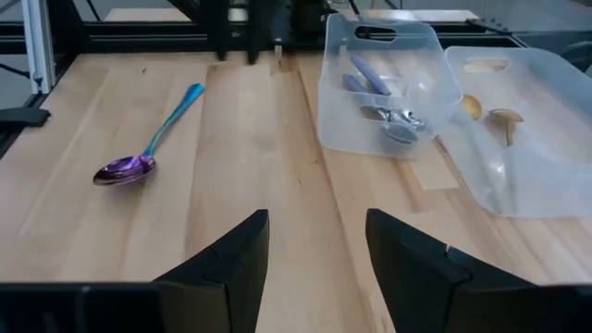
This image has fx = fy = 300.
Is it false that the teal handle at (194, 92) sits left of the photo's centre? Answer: no
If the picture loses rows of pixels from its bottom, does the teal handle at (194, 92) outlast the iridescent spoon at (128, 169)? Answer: yes
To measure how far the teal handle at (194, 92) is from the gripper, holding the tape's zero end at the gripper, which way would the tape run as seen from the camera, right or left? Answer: left
